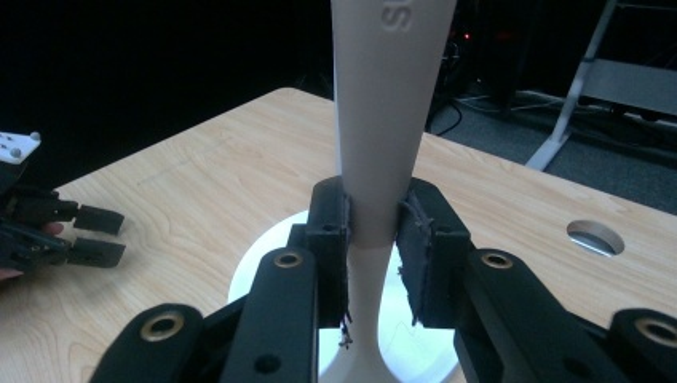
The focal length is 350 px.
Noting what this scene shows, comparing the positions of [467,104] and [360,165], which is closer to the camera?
[360,165]

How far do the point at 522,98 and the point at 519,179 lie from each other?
67.61 inches

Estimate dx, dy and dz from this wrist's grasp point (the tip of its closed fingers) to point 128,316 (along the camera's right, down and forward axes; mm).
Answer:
(-191, 103, 187)

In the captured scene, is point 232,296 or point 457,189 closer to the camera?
point 232,296

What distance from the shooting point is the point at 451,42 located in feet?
5.666

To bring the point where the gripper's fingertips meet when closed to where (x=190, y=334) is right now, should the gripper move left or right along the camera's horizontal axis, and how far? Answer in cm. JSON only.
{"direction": "left", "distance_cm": 3.2}

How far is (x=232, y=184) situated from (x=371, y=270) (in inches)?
14.56

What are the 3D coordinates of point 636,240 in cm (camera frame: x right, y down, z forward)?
(29.8, 4.9, 34.4)

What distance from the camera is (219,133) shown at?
1.792ft

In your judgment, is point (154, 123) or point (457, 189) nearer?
point (457, 189)

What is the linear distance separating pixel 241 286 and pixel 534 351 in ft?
0.947

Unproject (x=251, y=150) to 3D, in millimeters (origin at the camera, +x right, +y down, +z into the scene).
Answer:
(-125, -58, 504)

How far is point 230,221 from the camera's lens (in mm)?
391

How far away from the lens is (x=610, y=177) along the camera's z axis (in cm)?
134.8

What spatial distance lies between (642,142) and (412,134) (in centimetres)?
198.6

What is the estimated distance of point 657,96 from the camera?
4.059 ft

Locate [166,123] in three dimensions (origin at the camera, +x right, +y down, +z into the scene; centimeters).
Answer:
(-72.1, -28.4, 145.7)

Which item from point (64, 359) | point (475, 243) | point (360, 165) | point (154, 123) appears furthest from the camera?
point (154, 123)

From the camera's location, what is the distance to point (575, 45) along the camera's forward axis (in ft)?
5.668

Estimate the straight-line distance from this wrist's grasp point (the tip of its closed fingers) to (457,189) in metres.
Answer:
0.332

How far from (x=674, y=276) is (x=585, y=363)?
0.377 meters

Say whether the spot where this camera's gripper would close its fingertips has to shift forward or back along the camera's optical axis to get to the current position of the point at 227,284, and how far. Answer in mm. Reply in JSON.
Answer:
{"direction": "forward", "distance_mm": 211}

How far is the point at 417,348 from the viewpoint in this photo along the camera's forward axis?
0.257 metres

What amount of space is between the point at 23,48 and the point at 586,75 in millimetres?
1911

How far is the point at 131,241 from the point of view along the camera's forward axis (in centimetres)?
37.1

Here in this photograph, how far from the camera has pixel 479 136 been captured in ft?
5.366

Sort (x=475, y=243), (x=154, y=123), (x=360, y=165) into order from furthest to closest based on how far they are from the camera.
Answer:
(x=154, y=123) > (x=475, y=243) > (x=360, y=165)
